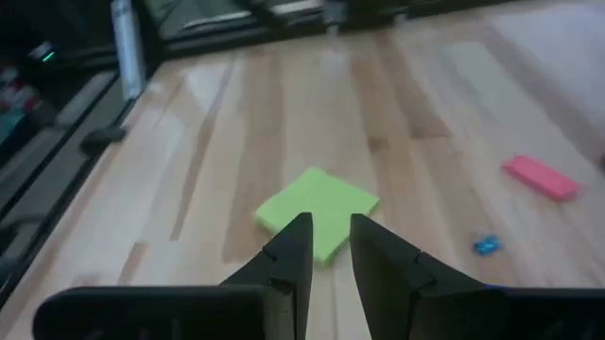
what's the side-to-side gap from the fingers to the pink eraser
6.8 inches to the right
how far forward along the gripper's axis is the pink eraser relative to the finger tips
Approx. 5.5 inches
